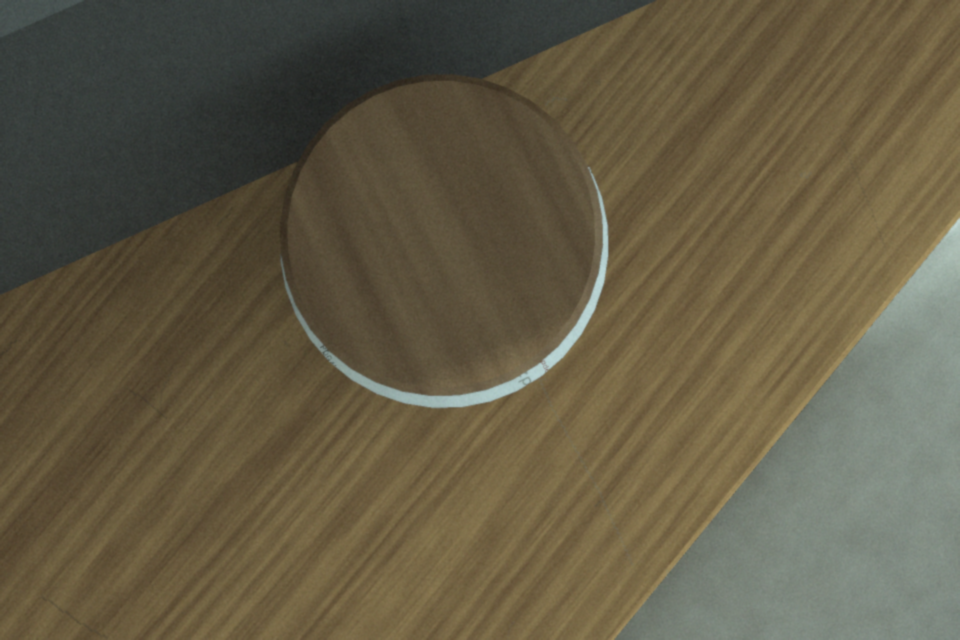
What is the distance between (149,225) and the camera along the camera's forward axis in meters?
0.357

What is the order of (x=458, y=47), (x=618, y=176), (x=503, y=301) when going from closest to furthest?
1. (x=503, y=301)
2. (x=458, y=47)
3. (x=618, y=176)

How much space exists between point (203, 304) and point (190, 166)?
2.35 inches

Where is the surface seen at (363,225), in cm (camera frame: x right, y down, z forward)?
(-2.6, -2.1, 25.1)

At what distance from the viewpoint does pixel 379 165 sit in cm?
25.2

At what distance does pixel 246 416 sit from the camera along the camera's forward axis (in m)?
0.358

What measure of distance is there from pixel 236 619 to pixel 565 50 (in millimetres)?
206

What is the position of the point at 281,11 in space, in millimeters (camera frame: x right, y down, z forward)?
(-41, -63, 234)

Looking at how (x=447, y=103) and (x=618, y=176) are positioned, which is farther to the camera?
(x=618, y=176)

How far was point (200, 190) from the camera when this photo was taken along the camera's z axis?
0.343 meters

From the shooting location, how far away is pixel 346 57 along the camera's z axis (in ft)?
0.922

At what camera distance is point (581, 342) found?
14.14 inches

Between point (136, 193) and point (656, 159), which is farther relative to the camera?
point (656, 159)

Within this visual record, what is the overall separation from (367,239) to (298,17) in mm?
49

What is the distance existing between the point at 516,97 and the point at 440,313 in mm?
51

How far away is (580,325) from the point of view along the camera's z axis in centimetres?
26.9

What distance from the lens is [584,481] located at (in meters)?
0.357

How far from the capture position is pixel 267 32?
0.241m

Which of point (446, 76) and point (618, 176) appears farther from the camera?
point (618, 176)

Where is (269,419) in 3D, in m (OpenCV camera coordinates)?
(-0.066, 0.031, 0.358)

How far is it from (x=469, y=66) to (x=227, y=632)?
0.620 ft

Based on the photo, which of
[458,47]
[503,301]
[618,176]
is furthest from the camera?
[618,176]

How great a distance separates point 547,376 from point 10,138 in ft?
0.587
